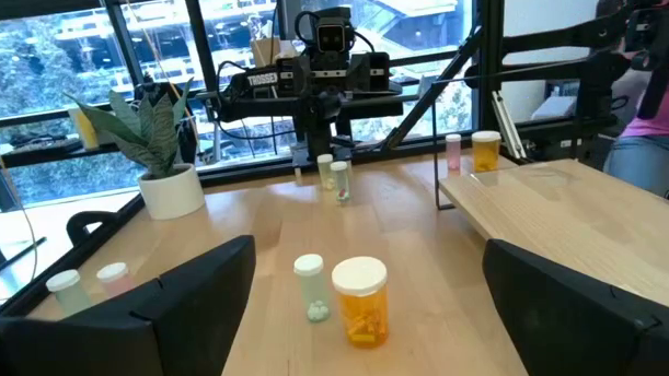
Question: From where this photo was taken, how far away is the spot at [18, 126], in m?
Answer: 2.81 meters

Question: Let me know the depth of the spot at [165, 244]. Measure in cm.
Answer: 53 centimeters

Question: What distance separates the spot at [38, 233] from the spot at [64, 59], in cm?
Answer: 147 centimeters

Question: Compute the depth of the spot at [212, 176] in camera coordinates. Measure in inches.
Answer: 31 inches

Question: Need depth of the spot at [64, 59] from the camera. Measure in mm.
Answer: 2942 millimeters

